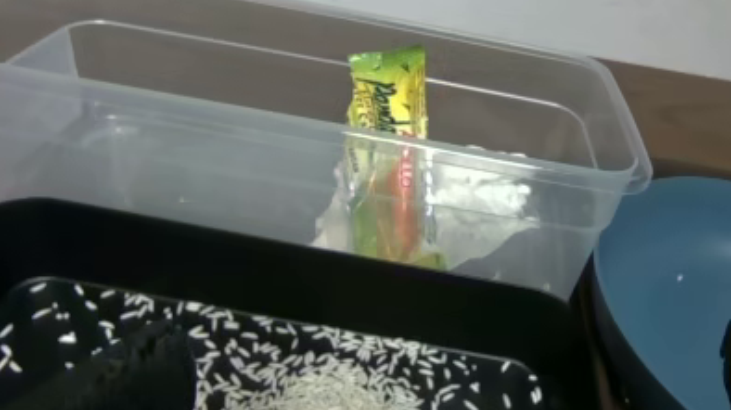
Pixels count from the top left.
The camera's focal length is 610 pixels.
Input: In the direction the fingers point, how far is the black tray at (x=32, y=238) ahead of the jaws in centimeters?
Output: The black tray lies ahead of the gripper tips, along the gripper axis, by 14.6 cm.
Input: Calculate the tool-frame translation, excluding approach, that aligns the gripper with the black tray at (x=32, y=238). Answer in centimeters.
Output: To center the black tray at (x=32, y=238) on the tool axis, the gripper moves 18.6 cm to the left and 8.4 cm down.
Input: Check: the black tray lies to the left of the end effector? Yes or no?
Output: yes
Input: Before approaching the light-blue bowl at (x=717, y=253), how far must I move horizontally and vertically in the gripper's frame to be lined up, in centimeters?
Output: In the gripper's frame, pointing the fingers straight at the light-blue bowl at (x=717, y=253) calls for a shift of 16.0 cm to the right and 15.4 cm down.
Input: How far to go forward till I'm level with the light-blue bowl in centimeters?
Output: The along-axis distance from the fingertips to the light-blue bowl works out to 22.9 cm.
